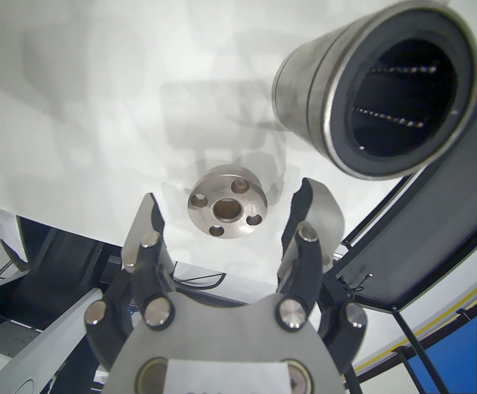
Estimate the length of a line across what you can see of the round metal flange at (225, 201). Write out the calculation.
Real size ≈ 5.1 cm
Edges: (202, 177), (254, 230)
Size in the image = √((254 - 202)² + (230 - 177)²) = 74 px
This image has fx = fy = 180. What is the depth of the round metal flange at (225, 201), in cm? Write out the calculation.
Depth = focal length × real size / size in the image = 180 × 5.1 / 74 = 12.4 cm
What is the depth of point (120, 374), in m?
0.045
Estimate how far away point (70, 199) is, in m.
0.149
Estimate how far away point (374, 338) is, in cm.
158.3
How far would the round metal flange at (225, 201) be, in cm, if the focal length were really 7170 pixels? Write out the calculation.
Depth = focal length × real size / size in the image = 7170 × 5.1 / 74 = 494.1 cm
